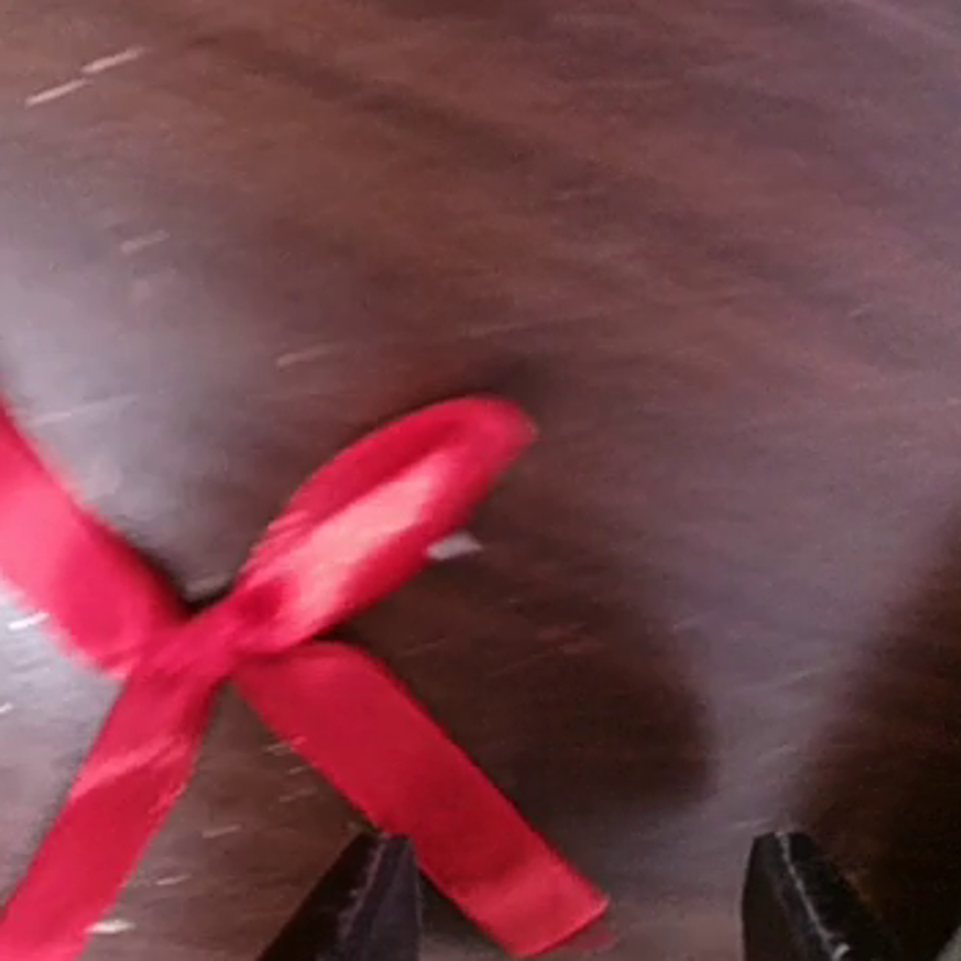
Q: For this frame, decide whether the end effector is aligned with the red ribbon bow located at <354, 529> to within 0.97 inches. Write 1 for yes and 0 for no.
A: 0
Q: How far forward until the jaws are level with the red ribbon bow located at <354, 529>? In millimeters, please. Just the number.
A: 8
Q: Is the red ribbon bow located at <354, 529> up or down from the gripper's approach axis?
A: up
